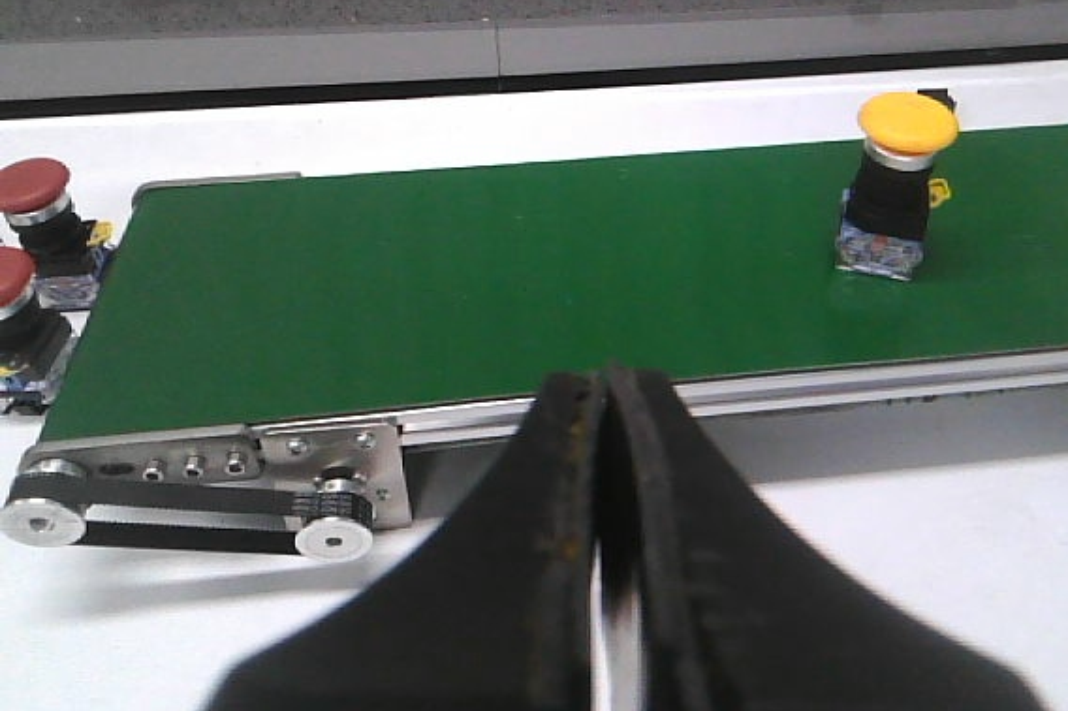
Does the yellow button at (905, 121) measure less than 2.2 centimetres from side to side? Answer yes or no.
no

Which is nearer to us in this shot, the red button at (34, 181) or the yellow button at (905, 121)?
the yellow button

how far between the red button at (34, 181) and the yellow button at (905, 121)
39.6 centimetres

